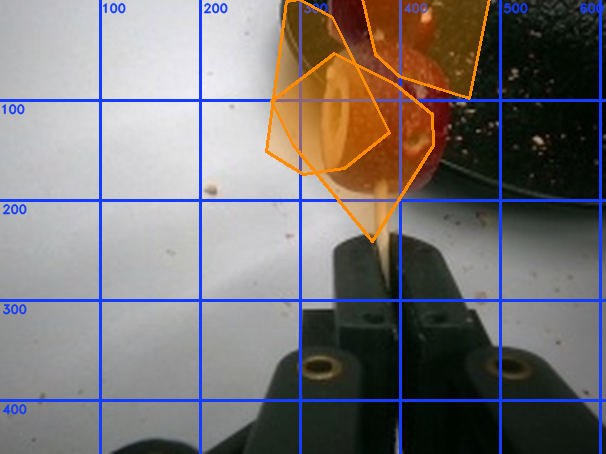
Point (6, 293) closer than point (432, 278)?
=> No.
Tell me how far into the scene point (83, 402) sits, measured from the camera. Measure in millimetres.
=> 137 millimeters.
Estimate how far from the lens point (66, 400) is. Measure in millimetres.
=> Point (66, 400) sits about 136 millimeters away.
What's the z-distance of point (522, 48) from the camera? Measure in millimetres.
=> The camera is 265 millimeters from point (522, 48).
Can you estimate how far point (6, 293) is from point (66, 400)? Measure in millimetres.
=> Close to 39 millimeters.
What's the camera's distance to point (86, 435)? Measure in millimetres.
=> Roughly 131 millimeters from the viewpoint.
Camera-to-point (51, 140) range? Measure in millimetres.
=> Maybe 196 millimeters.
